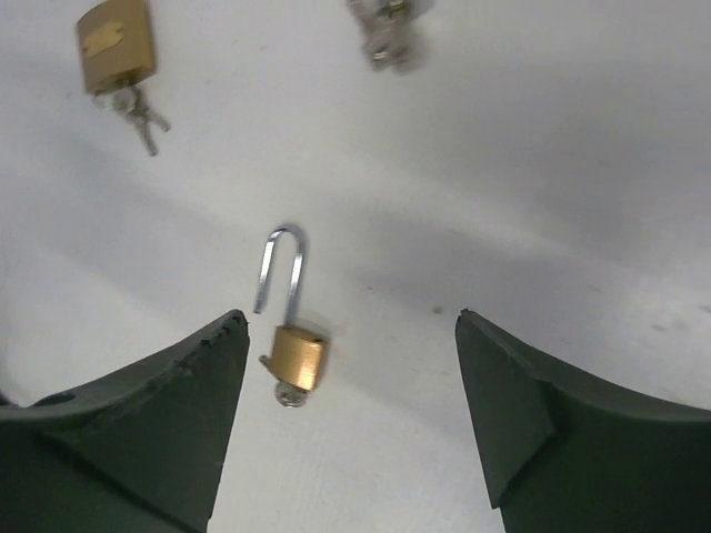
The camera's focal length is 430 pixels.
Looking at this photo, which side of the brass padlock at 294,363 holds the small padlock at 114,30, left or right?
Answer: Left.
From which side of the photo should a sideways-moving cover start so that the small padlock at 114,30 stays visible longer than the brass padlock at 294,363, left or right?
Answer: Right.
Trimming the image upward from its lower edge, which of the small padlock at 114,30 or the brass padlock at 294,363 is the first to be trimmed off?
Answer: The brass padlock.
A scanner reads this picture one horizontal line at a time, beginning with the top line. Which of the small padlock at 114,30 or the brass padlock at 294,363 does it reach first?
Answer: The small padlock.
